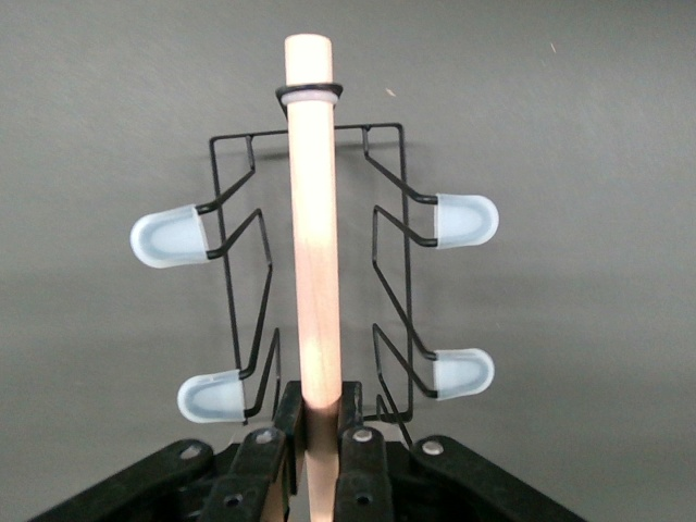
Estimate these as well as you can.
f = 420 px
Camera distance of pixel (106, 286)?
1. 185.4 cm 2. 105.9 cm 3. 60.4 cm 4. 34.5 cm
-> 4
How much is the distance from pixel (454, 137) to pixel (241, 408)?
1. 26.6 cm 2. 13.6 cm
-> 1
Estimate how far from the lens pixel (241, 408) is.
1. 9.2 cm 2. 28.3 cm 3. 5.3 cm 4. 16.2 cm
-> 4
